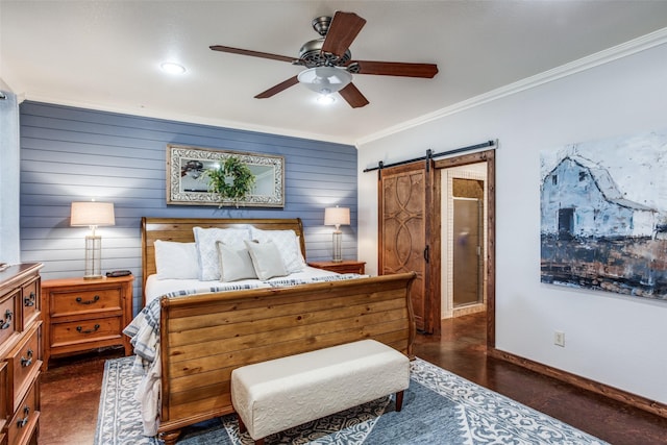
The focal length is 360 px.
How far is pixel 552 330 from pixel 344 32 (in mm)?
2900

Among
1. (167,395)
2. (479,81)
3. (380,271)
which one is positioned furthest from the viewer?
(380,271)

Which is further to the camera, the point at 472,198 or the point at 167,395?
the point at 472,198

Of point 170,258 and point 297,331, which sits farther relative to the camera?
point 170,258

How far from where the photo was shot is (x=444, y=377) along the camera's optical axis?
3.01 m

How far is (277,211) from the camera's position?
16.0ft

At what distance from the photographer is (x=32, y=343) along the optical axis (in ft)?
5.80

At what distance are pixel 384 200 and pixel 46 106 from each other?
13.0 feet

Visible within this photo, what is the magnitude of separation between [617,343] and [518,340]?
31.2 inches

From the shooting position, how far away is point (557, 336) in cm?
301

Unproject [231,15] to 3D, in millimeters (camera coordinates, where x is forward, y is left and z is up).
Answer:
(2219, 634, 1294)

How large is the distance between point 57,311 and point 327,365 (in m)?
2.73

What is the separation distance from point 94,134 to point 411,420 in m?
4.06

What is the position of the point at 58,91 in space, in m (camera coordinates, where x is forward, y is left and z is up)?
(3.45, 2.67, 1.27)

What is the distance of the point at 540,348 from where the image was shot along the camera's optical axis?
10.3 feet

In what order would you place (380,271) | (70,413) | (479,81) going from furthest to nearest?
(380,271), (479,81), (70,413)

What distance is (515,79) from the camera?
3203 mm

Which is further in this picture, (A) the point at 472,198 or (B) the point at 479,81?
(A) the point at 472,198

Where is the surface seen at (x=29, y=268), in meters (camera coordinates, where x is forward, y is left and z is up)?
(1.76, 1.50, -0.23)

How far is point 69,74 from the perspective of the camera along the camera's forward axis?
307cm

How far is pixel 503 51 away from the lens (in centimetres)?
269

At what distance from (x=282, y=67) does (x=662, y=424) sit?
145 inches

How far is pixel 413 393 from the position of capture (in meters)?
2.73
